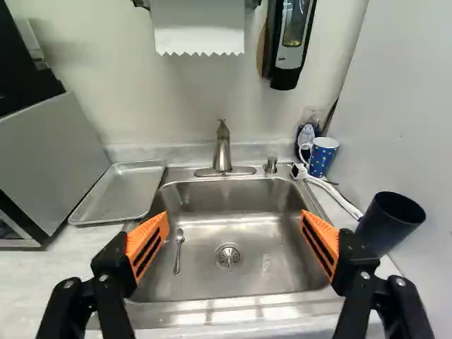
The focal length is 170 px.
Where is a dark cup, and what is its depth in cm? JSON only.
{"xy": [390, 220], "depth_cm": 31.8}
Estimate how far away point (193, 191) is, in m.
0.690
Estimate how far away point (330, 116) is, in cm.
66.1
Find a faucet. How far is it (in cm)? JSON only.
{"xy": [222, 166], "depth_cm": 65.1}
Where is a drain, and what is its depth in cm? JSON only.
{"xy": [228, 258], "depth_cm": 64.4}
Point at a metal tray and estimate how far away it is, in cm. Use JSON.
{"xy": [121, 197], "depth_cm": 59.2}
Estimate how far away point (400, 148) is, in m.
0.387
